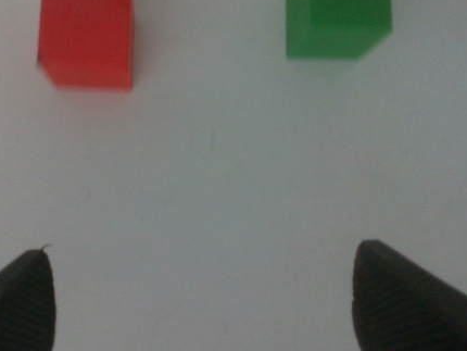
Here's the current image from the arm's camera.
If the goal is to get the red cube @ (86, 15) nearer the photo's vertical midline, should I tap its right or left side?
left

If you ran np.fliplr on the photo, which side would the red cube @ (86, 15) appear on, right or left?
right

